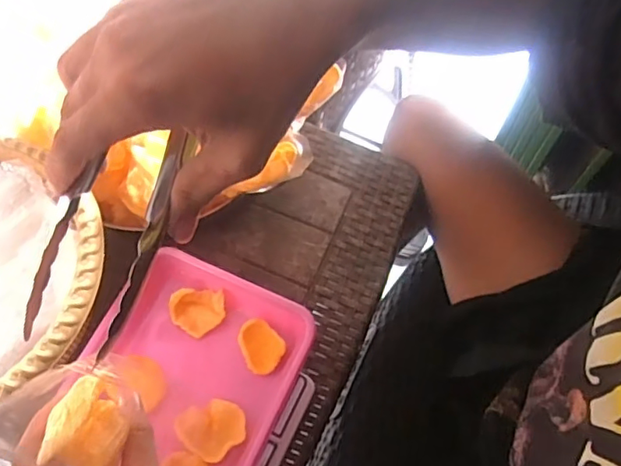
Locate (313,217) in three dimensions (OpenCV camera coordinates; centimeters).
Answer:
(0.2, -1.7, 61.7)

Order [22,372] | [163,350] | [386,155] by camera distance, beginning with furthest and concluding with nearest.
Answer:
[386,155] > [163,350] > [22,372]

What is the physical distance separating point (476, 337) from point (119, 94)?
50.4 centimetres

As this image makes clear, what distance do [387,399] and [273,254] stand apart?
0.697 feet

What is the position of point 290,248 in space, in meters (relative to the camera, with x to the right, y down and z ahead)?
(-0.023, 0.017, 0.601)

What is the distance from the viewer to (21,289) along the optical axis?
52.6 cm

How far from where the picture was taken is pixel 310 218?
0.618 m

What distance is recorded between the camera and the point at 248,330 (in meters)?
0.511

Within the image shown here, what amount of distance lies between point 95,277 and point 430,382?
0.375 m

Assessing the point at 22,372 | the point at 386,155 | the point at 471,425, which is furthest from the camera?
the point at 386,155

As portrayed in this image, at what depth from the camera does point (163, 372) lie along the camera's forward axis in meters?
0.500

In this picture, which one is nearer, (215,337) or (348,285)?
(215,337)

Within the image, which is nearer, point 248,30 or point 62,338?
point 248,30

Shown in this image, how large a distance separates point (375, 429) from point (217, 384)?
218 mm

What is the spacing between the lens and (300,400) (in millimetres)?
521

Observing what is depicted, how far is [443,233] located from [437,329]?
4.35 inches

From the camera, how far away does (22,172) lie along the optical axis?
1.709 ft

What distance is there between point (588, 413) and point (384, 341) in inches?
12.72

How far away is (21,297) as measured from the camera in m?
0.525

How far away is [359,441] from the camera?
629 millimetres

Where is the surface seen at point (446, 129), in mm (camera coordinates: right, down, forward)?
(150, -115, 631)

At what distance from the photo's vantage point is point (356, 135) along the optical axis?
1.230 metres

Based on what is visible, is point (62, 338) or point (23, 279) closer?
point (62, 338)
